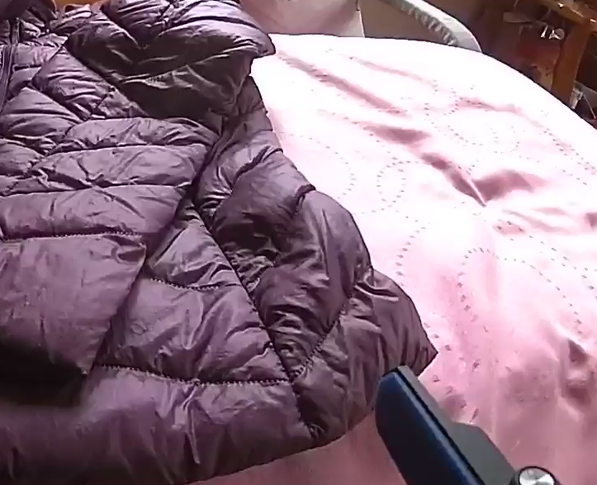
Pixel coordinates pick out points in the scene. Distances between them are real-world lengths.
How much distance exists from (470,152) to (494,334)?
0.714 ft

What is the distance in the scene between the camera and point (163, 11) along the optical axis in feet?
1.29

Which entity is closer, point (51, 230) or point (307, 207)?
point (51, 230)

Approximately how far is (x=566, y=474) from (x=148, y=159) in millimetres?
297

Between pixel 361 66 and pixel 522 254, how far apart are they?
30.0 cm

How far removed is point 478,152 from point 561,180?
9.0 cm

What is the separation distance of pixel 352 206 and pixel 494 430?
0.18 metres

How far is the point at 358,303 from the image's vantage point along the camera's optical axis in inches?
8.86

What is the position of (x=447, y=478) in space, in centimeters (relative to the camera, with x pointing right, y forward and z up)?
(3.0, 8.5, -4.3)

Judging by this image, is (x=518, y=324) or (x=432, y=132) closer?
(x=518, y=324)

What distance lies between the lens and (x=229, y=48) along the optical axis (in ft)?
1.20

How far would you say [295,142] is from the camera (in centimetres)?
40.0

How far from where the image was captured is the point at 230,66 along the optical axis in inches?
14.17

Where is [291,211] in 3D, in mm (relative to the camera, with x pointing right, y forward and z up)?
(-3, 263, 16)

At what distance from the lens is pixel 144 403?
170mm

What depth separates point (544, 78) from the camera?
1673 mm

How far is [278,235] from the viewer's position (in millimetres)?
257

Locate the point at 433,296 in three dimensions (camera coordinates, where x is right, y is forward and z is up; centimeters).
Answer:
(8.1, 29.1, -3.1)

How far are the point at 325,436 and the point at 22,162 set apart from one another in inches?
8.55

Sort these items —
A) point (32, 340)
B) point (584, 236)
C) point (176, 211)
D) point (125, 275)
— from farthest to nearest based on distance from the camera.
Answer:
point (584, 236) > point (176, 211) > point (125, 275) > point (32, 340)

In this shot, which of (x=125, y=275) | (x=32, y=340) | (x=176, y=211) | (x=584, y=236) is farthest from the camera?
(x=584, y=236)

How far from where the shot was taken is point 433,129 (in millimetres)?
463
